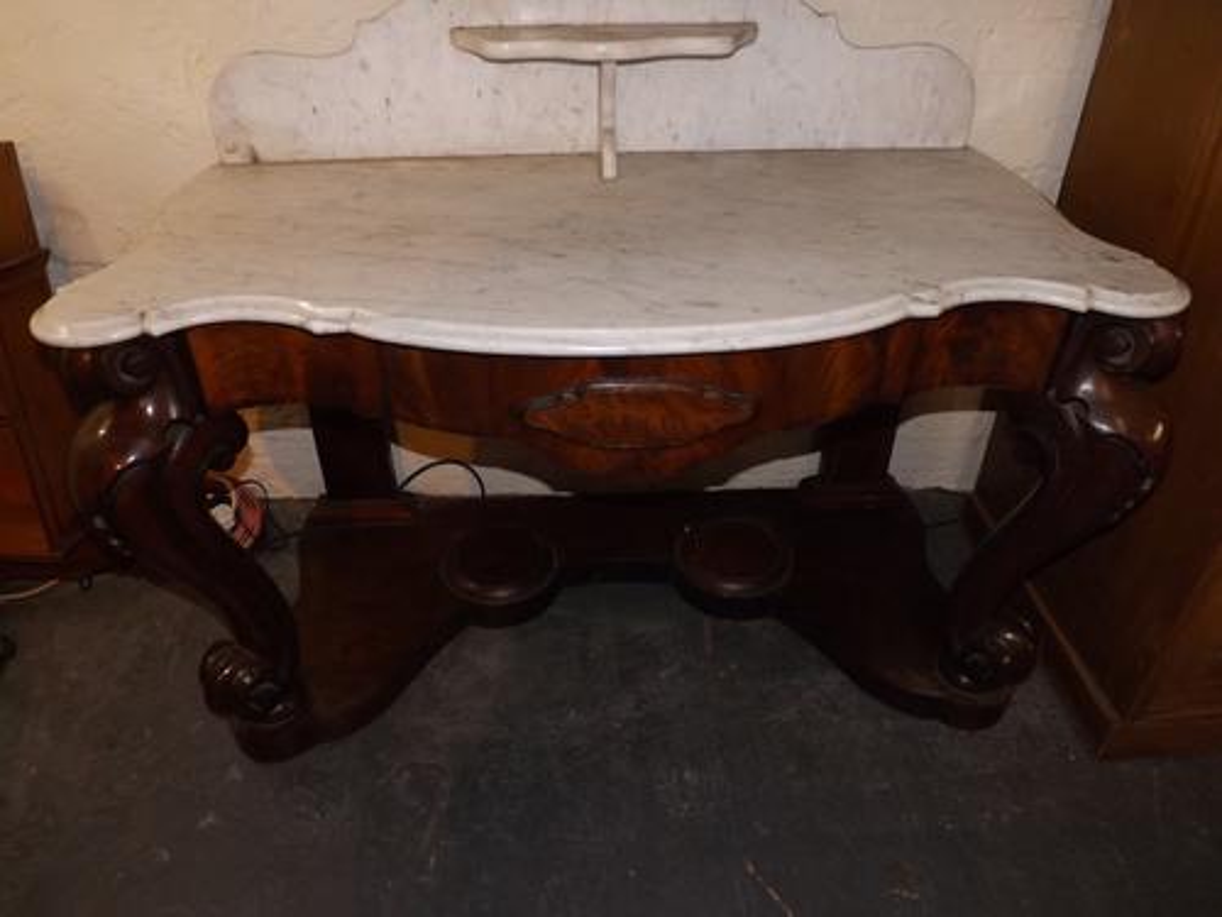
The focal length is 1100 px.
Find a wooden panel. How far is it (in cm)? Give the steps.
Location: (546, 377)
Endpoints: (201, 385), (1044, 370)
Apparent size = √((1044 - 201)² + (385 - 370)²) = 843 px
Physical size ≈ 89.5 cm
Depth = focal length × physical size / apparent size = 1100 × 89.5 / 843 = 116.8 cm
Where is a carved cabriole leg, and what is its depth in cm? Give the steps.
Location: (179, 529)
Endpoints: (106, 348), (287, 754)
Apparent size = √((287 - 106)² + (754 - 348)²) = 445 px
Physical size ≈ 48.2 cm
Depth = focal length × physical size / apparent size = 1100 × 48.2 / 445 = 119.1 cm
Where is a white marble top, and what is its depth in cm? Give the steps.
Location: (600, 248)
Endpoints: (32, 326), (1157, 267)
Apparent size = √((1157 - 32)² + (326 - 267)²) = 1127 px
Physical size ≈ 122.8 cm
Depth = focal length × physical size / apparent size = 1100 × 122.8 / 1127 = 119.9 cm
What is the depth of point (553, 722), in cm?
161.0
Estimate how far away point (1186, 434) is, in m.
1.389
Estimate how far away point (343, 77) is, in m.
1.474
